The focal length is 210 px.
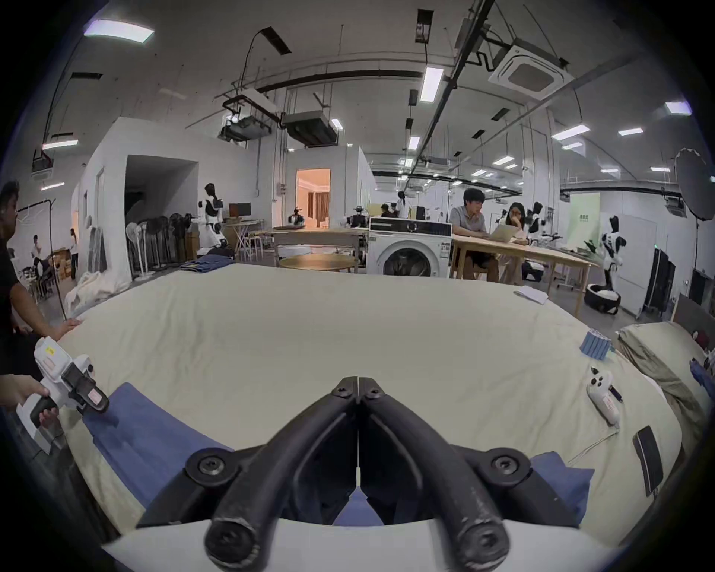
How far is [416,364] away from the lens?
382 mm

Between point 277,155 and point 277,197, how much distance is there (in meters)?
1.299

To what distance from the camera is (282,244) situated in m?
1.649

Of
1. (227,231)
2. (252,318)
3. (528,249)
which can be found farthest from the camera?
(227,231)

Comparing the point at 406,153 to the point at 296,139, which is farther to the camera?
the point at 406,153

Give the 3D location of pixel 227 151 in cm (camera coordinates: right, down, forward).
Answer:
(-348.8, -363.3, 423.3)

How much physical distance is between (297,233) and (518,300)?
1.494m

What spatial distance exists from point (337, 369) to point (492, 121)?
9.380 metres

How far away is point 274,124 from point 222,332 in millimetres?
6870

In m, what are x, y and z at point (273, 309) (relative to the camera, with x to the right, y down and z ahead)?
(-0.245, 0.068, 0.586)

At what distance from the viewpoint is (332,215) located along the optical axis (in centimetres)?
620.4

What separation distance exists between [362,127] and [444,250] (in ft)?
26.693

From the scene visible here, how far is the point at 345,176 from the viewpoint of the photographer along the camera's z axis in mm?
5807

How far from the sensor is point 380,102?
5358mm

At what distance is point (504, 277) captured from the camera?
201.2cm

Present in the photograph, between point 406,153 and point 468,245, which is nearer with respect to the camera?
point 468,245

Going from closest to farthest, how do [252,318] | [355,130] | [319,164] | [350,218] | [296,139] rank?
1. [252,318]
2. [350,218]
3. [296,139]
4. [319,164]
5. [355,130]

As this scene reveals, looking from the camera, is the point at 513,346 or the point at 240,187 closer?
the point at 513,346

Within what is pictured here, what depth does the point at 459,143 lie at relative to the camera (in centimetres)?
684.4

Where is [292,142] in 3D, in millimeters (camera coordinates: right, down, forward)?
(-2132, -4678, 5686)

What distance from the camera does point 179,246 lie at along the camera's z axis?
354.5 centimetres

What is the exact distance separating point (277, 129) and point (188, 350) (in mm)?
6871

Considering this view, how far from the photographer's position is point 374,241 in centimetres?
143.9
